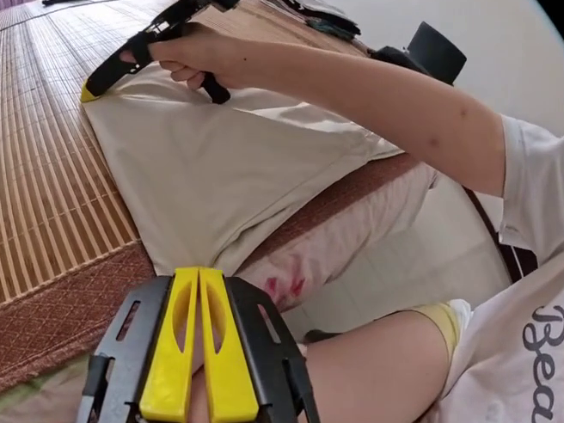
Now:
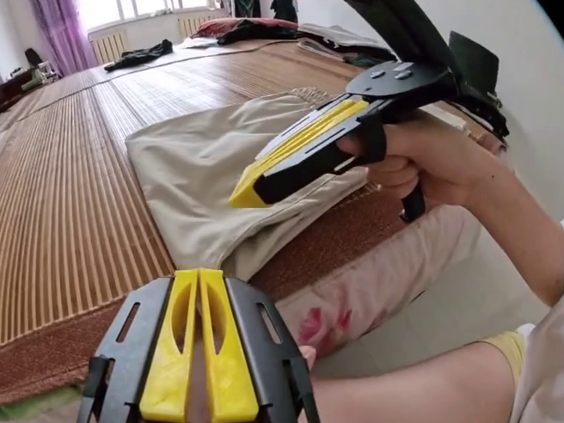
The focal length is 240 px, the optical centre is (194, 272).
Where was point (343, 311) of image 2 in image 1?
[296, 280]
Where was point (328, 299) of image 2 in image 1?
[283, 268]
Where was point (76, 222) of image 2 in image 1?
[2, 181]
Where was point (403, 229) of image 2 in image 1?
[354, 203]
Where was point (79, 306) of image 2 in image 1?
[16, 288]
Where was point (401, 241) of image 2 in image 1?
[351, 214]
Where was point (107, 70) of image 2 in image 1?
[44, 3]
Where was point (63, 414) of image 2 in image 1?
[20, 412]
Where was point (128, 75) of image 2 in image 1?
[68, 9]
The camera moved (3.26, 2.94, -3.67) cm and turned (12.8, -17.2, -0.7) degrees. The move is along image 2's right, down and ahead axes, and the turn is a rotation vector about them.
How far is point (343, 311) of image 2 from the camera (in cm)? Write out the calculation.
In image 1: (296, 280)
Lens distortion: too large to triangulate
Depth by eye ≈ 32.8 cm
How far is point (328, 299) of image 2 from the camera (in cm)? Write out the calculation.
In image 1: (283, 268)
Lens distortion: too large to triangulate
Depth by eye ≈ 32.4 cm
